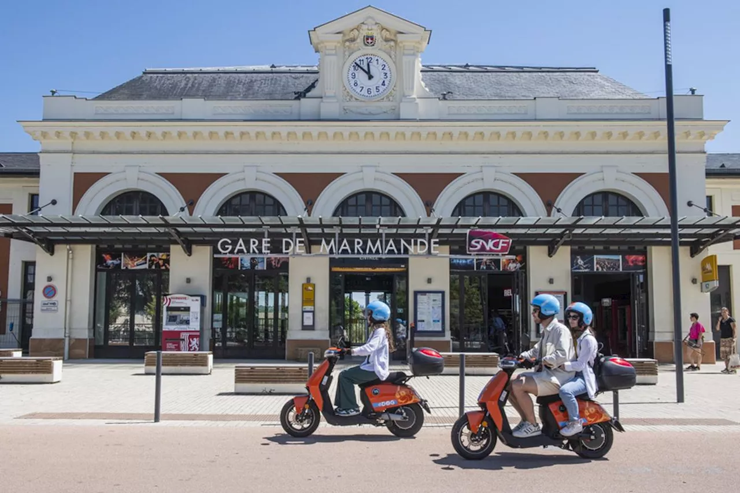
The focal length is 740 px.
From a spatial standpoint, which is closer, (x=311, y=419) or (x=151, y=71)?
(x=311, y=419)

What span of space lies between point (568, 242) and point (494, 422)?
14922 mm

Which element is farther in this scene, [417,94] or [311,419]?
[417,94]

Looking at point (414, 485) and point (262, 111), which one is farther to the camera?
point (262, 111)

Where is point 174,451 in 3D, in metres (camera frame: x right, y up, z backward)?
(-2.21, -2.32, -8.37)

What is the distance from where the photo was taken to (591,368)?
826cm

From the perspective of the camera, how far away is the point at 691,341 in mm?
19906

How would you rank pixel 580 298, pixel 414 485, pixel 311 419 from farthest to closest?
1. pixel 580 298
2. pixel 311 419
3. pixel 414 485

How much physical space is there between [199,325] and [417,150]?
8.35 m

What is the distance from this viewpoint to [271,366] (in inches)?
548

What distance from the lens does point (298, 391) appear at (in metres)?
13.9

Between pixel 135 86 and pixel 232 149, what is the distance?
5.31 m

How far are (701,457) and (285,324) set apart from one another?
15902mm

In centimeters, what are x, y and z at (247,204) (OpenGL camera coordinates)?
(-379, 128, -2286)

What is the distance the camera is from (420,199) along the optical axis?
2241cm

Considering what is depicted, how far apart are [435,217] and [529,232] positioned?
2.83m

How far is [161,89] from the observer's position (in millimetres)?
25281

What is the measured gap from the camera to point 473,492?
6.55m

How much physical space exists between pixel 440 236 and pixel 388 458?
14.0 metres

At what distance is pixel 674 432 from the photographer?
1004 cm

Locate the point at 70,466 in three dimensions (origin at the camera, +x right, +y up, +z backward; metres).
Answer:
(-3.05, -2.24, -7.54)

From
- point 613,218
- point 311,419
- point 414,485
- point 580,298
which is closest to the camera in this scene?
point 414,485

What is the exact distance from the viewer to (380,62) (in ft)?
75.6
